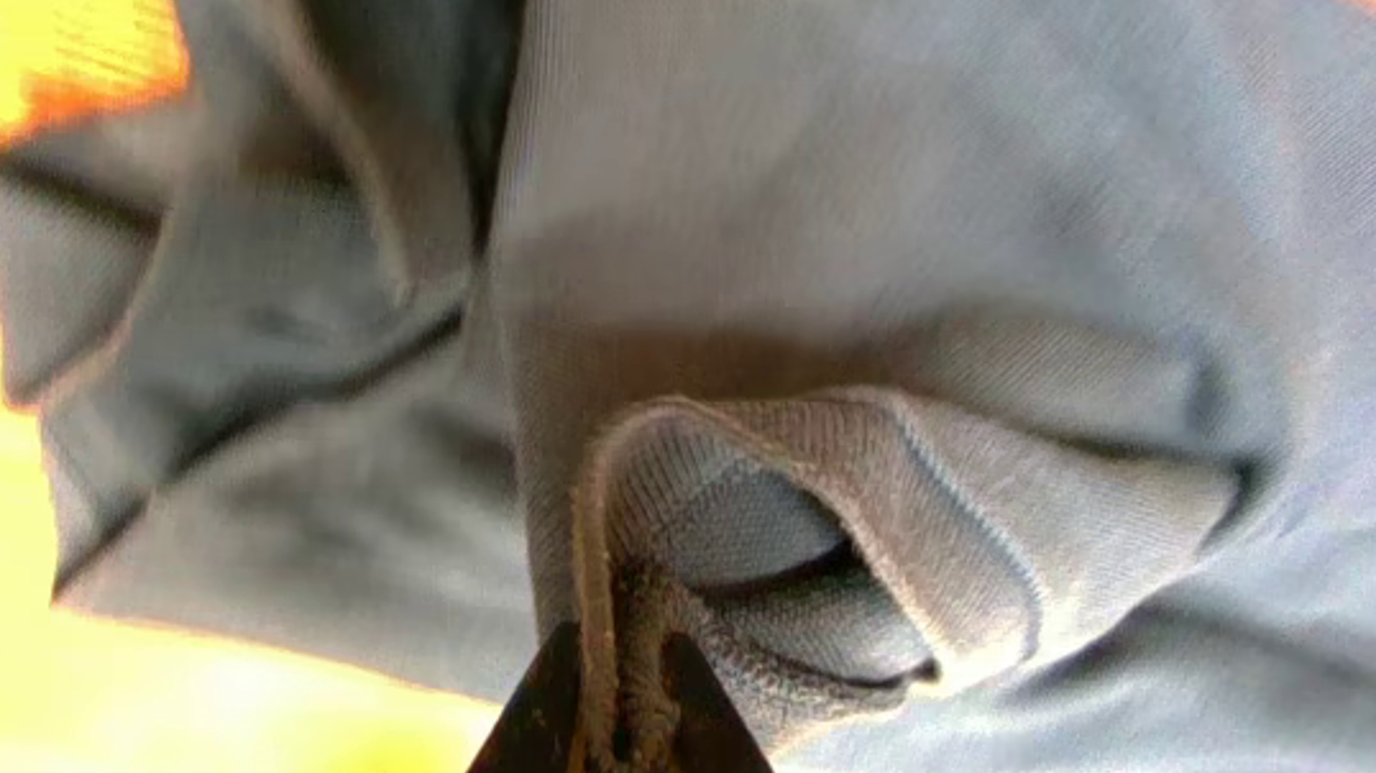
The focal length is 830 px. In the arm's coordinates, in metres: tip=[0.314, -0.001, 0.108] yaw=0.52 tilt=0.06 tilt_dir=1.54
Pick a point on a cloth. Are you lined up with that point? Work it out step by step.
Cloth: pixel (916, 303)
Going straight down, the gripper lands at: (609, 333)
Offset right in the image ≈ 0.074 m
Offset up in the image ≈ 0.005 m
Image right, in the arm's axes = (cos(yaw), sin(yaw)) = (cos(0.52), sin(0.52)) = (0.868, 0.497)
Image up, in the arm's axes = (-sin(yaw), cos(yaw)) = (-0.497, 0.868)
Move = offset right * image right + offset up * image up = 0.074 * (0.868, 0.497) + 0.005 * (-0.497, 0.868) = (0.062, 0.041) m
Target = tip + move = (0.314, -0.001) + (0.062, 0.041) = (0.376, 0.040) m
Length of the move = sqrt(0.062^2 + 0.041^2) = 0.074 m
Lined up (within 0.02 m)? 0.074 >= 0.02, so no
